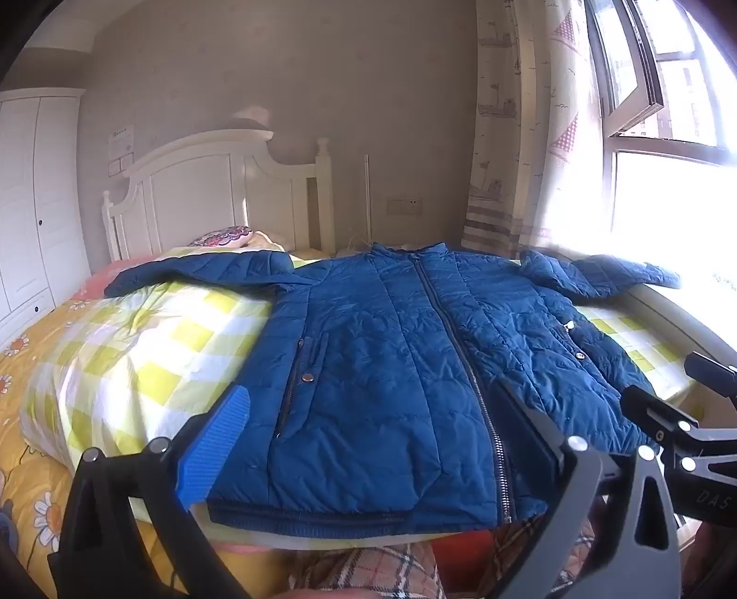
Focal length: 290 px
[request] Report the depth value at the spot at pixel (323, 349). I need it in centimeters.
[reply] about 34.4 cm
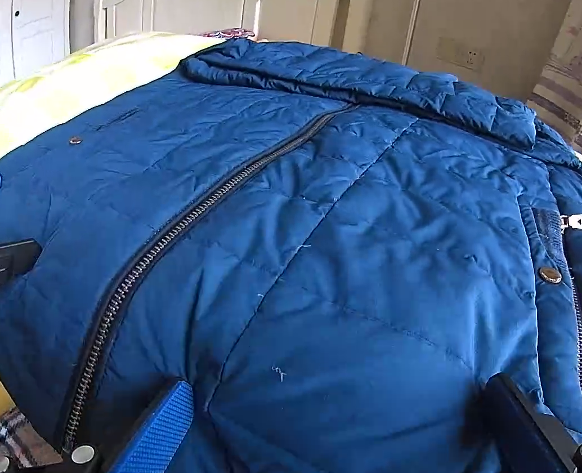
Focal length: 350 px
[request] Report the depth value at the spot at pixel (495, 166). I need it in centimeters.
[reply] about 23.2 cm
